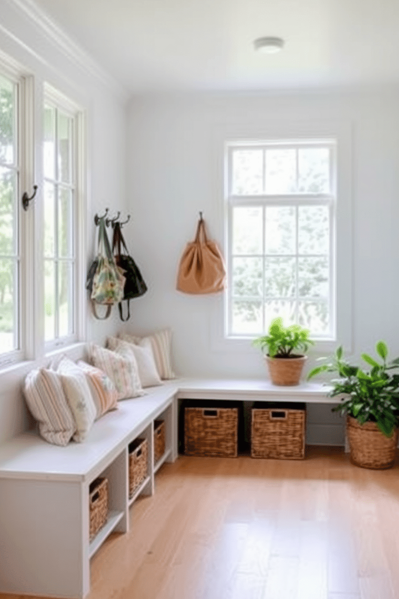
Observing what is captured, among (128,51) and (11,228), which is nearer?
(11,228)

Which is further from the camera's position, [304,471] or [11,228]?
[304,471]

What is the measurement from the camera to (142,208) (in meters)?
4.49

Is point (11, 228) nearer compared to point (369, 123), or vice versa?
point (11, 228)

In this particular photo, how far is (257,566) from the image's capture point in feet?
8.44

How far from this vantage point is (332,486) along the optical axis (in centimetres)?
353

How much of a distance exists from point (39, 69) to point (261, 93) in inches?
68.9

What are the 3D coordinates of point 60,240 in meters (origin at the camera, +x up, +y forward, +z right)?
(0.32, 3.45, -0.76)

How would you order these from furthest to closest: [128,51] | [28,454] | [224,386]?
[224,386], [128,51], [28,454]

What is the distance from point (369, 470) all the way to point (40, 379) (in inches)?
83.5

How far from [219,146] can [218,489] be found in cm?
230

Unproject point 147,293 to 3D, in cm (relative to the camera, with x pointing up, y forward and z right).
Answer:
(4, 453, -37)

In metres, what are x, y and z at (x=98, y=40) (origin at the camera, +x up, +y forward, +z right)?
(1.36, 3.30, -0.53)

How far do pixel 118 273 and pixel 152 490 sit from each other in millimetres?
1310

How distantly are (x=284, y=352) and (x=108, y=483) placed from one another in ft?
5.35

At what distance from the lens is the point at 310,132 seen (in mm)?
4261

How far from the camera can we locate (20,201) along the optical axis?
2.94m

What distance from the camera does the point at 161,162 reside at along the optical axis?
14.6 ft

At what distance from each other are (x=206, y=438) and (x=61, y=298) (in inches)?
54.3

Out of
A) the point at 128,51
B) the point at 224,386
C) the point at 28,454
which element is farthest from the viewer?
the point at 224,386

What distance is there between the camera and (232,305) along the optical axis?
449 cm

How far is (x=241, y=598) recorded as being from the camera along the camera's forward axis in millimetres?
2324

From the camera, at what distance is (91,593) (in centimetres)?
238
